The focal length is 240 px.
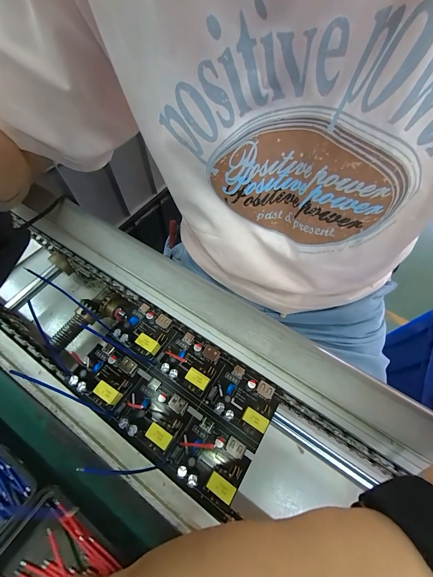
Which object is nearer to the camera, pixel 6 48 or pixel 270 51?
pixel 270 51

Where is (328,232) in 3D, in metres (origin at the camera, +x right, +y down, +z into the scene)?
(0.097, -0.048, 0.211)

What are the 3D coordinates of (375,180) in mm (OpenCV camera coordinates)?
(107, -73, 165)

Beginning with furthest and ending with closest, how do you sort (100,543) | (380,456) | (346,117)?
1. (380,456)
2. (346,117)
3. (100,543)

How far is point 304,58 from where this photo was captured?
0.16 metres

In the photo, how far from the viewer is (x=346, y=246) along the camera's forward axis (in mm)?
219

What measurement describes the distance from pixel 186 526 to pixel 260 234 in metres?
0.24

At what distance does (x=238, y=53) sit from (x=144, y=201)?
0.69 meters

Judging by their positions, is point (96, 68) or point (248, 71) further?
point (96, 68)

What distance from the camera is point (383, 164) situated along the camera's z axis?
0.16 meters

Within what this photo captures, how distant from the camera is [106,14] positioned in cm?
16.8

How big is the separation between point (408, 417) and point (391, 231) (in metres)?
0.14

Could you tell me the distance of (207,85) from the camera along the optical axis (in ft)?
0.59

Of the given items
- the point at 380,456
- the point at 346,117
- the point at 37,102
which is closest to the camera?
the point at 346,117

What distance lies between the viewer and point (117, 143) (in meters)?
0.28

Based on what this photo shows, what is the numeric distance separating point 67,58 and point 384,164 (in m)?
0.25

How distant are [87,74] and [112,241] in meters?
0.14

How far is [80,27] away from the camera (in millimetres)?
189

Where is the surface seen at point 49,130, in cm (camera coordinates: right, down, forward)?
(-15.8, -14.9, 23.1)

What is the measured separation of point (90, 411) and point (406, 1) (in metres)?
0.31

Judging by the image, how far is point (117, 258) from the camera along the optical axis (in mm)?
247

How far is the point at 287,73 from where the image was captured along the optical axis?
165 millimetres

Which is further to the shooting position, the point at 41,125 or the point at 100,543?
the point at 41,125
